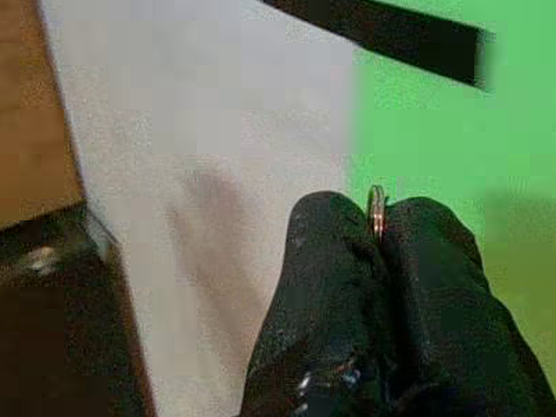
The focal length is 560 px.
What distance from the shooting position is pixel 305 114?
0.23 m

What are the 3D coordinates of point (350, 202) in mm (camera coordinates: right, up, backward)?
(12, 1, -91)

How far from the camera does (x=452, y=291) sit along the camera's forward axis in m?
0.07

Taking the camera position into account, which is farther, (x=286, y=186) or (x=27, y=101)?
(x=27, y=101)

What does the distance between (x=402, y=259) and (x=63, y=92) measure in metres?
0.50

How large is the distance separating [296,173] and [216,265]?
0.15 metres

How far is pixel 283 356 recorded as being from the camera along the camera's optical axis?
0.06 m

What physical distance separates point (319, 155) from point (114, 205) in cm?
34.0

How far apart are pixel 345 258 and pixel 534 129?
97 millimetres

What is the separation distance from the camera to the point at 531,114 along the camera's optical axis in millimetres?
142

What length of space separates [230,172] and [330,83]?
0.375 feet

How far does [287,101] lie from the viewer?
0.24m

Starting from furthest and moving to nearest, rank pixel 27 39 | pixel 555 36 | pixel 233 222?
1. pixel 27 39
2. pixel 233 222
3. pixel 555 36

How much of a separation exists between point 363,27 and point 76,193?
463 mm

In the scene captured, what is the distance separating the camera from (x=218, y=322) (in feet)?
1.39

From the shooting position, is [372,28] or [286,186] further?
[286,186]

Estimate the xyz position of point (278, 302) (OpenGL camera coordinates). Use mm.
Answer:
(0, -11, -70)

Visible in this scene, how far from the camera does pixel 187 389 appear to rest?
0.57 metres

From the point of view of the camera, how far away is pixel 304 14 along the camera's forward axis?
0.21 meters

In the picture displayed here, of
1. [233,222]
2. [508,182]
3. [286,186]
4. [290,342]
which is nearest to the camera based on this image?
[290,342]

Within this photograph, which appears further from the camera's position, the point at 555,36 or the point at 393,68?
the point at 393,68

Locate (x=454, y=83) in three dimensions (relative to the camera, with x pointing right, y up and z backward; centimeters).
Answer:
(5.3, 3.7, -16.2)

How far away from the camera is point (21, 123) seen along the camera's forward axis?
51.5cm
